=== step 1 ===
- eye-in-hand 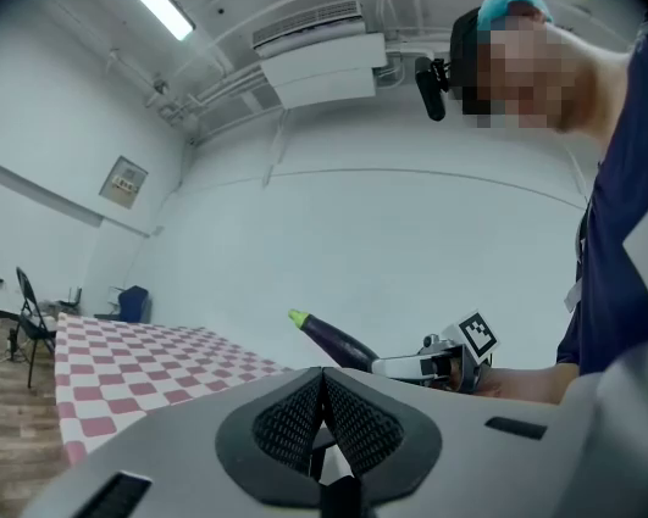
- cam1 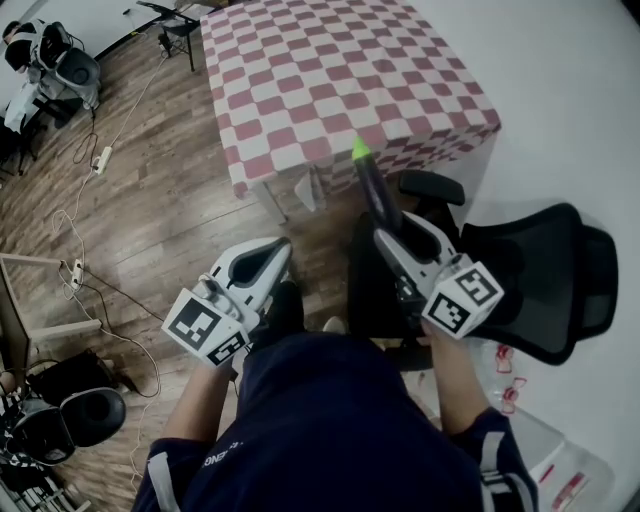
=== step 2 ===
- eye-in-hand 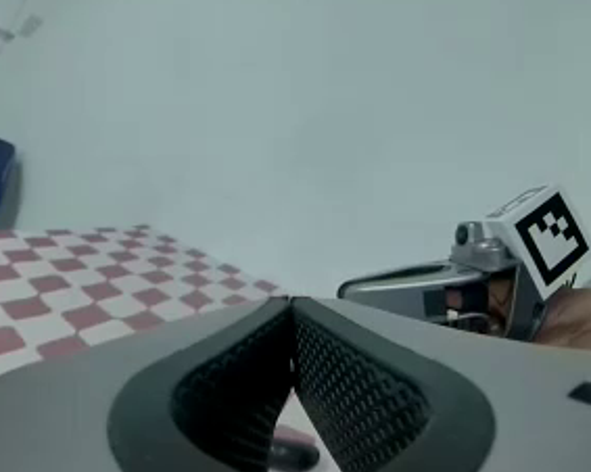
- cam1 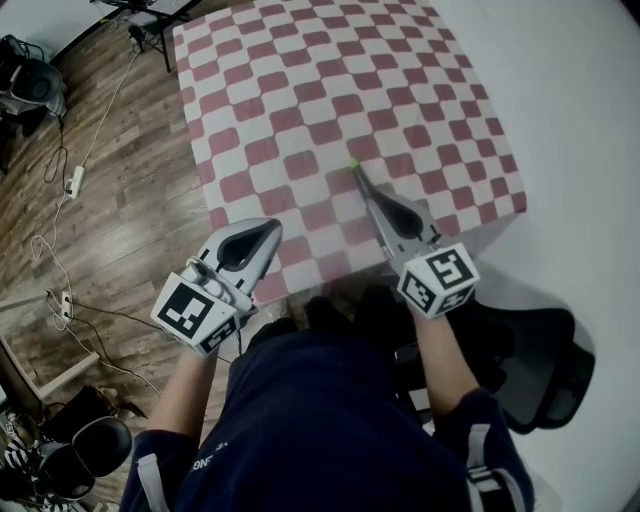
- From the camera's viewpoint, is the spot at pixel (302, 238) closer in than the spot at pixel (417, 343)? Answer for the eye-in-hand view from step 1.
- Nope.
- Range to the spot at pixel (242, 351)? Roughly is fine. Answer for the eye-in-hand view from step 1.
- In camera coordinates, the spot at pixel (242, 351) has a depth of 99cm.
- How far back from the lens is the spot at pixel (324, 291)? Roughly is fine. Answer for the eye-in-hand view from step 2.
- The range from the camera to the spot at pixel (324, 291) is 96cm.
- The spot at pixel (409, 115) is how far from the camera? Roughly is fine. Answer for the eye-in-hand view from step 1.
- In camera coordinates, the spot at pixel (409, 115) has a depth of 117cm.
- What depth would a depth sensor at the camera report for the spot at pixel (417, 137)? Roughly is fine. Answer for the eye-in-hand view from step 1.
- The camera is separated from the spot at pixel (417, 137) by 110cm.
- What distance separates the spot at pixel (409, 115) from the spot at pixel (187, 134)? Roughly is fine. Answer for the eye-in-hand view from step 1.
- The distance separating the spot at pixel (409, 115) and the spot at pixel (187, 134) is roughly 245cm.
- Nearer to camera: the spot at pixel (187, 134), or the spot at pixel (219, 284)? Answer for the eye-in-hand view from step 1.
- Comparing the spot at pixel (187, 134) and the spot at pixel (219, 284), the smaller distance from the camera belongs to the spot at pixel (219, 284).
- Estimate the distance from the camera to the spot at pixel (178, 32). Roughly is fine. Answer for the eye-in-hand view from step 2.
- The spot at pixel (178, 32) sits 97cm from the camera.
